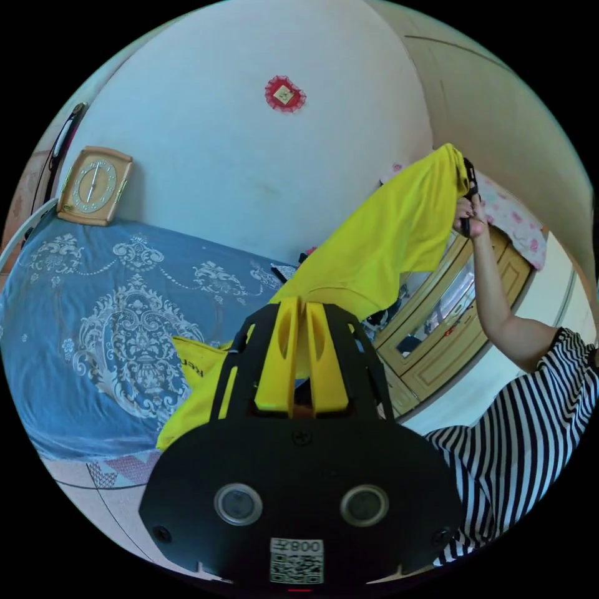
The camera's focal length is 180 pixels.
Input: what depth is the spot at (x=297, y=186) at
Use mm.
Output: 1396mm, roughly.
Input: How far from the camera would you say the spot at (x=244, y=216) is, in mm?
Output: 1327mm, roughly.
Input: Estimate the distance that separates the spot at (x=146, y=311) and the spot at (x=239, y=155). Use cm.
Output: Around 120.2cm.
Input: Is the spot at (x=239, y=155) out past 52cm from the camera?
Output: Yep
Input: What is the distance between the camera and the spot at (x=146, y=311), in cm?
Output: The camera is 51.4cm from the spot at (x=146, y=311).
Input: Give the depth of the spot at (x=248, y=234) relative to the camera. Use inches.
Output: Its depth is about 57.9in.
